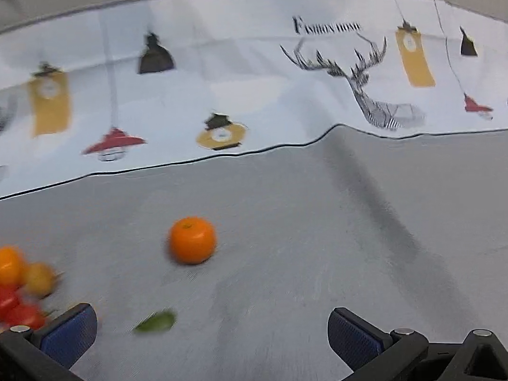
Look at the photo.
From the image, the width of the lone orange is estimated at four centimetres.
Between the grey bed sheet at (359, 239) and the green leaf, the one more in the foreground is the green leaf.
